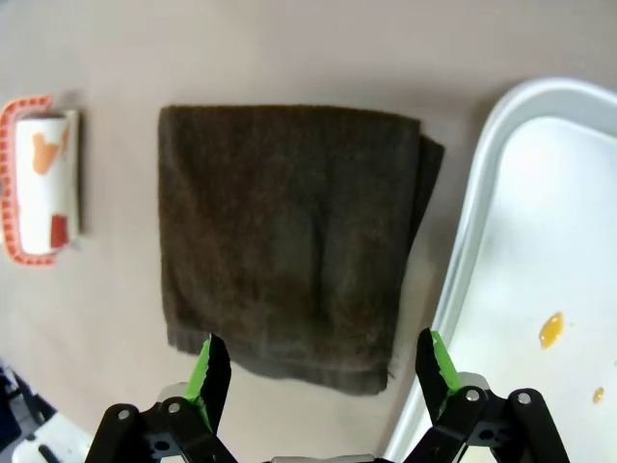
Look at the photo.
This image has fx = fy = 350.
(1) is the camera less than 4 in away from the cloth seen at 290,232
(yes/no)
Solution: No.
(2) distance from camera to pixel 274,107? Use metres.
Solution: Pixel 274,107 sits about 0.177 m away.
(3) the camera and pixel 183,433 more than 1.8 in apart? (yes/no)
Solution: Yes.
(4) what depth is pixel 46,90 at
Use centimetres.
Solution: Close to 24.4 cm.
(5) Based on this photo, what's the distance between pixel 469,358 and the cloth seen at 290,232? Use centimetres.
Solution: I'd say 12.6 cm.
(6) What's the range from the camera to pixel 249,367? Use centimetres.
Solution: That's 23.1 cm.
